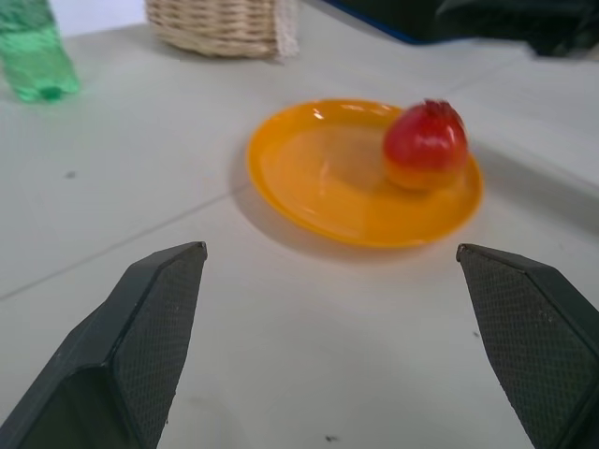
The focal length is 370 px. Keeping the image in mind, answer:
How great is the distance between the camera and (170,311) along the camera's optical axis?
0.253 feet

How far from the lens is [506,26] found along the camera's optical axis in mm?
236

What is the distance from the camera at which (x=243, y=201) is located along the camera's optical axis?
286 millimetres

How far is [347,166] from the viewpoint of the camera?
1.057 feet

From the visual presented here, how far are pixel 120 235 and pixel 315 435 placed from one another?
7.19 inches

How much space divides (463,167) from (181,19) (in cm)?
34.9

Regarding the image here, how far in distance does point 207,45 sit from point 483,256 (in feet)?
1.405

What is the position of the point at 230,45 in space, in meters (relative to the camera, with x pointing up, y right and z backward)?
(0.212, -0.081, -0.430)

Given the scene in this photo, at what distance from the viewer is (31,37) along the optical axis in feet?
1.070

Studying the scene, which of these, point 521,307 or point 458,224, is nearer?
point 521,307

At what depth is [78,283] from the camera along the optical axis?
0.226m

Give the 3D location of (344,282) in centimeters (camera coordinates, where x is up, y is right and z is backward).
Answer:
(-3.6, 2.9, -23.8)

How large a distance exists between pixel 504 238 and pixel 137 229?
269mm

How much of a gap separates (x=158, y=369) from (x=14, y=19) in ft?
1.259

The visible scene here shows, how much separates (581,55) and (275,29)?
315 mm

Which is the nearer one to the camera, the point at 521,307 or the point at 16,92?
the point at 521,307

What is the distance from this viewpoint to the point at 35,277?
0.227 metres

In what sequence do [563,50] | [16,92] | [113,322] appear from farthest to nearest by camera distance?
1. [16,92]
2. [563,50]
3. [113,322]

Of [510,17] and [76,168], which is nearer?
[510,17]

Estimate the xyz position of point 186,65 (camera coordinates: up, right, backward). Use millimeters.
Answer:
(192, -135, -437)

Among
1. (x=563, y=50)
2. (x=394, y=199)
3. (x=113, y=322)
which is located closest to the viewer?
(x=113, y=322)

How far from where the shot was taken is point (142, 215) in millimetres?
269

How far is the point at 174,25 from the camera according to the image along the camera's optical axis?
16.75 inches
